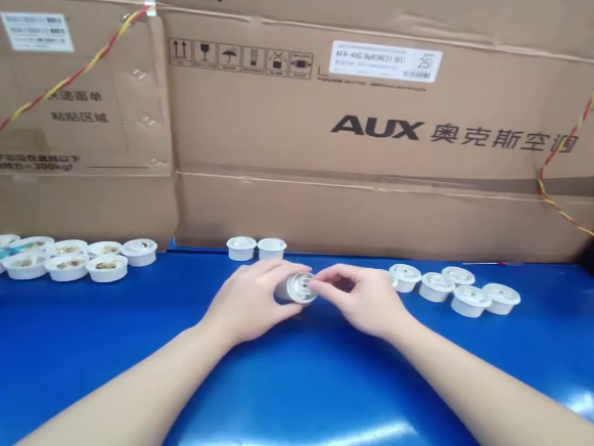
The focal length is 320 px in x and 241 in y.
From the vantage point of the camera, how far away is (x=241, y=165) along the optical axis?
499mm

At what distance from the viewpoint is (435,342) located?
1.072 ft

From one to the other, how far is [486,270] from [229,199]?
51.0 centimetres

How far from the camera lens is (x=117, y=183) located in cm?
49.1

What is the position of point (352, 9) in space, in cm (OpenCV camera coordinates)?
(6.6, -34.0, 36.0)

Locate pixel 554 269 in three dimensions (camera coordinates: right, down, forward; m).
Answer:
(0.509, 0.120, 0.633)

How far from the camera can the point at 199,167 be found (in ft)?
1.66

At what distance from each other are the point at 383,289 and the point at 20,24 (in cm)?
56.8

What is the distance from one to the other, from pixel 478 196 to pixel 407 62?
0.986 feet

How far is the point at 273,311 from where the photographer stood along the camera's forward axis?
0.37 m

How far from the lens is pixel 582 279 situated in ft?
2.07

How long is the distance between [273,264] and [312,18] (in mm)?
396

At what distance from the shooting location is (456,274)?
0.51 meters

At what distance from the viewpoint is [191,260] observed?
1.852ft

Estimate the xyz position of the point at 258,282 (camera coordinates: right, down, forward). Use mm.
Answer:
(-42, 84, 362)

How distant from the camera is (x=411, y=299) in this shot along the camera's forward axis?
21.58 inches

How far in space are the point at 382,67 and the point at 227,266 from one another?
1.524ft
